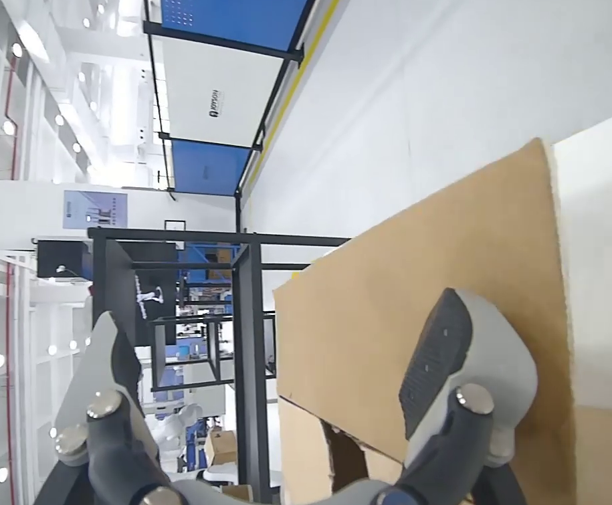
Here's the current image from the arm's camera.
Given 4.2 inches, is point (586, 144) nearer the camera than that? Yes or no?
no

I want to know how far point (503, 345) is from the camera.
3.0 inches

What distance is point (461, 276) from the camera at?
4.5 inches

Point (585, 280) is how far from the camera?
8.5 inches

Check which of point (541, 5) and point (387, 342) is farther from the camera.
point (541, 5)

